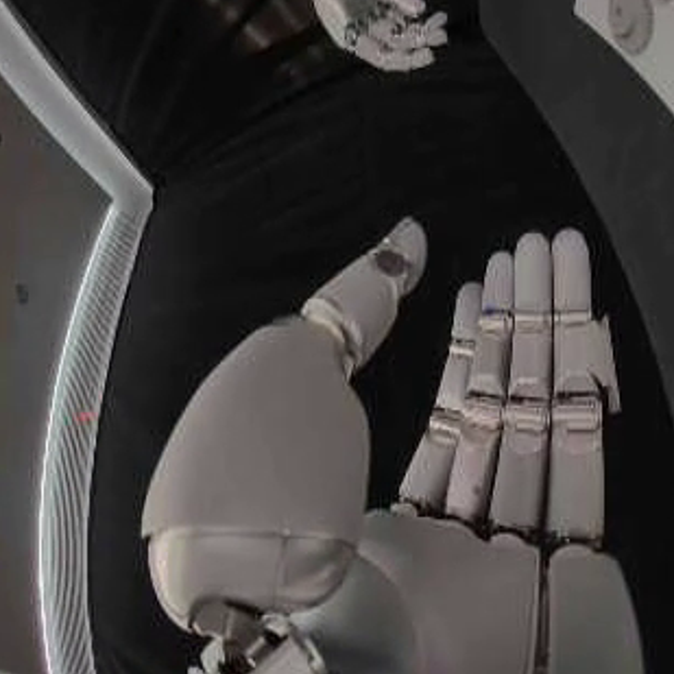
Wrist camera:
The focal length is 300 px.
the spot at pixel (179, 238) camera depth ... 133 cm.
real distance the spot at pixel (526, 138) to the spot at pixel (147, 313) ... 162 cm.
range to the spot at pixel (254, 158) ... 132 cm.
